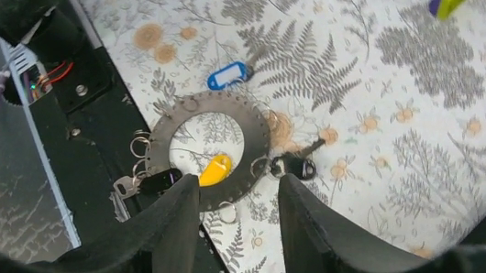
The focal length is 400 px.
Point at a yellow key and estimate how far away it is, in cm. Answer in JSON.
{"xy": [215, 171], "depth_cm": 41.3}
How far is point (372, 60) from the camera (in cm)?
42.4
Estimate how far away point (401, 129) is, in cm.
38.9
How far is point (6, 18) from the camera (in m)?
0.407
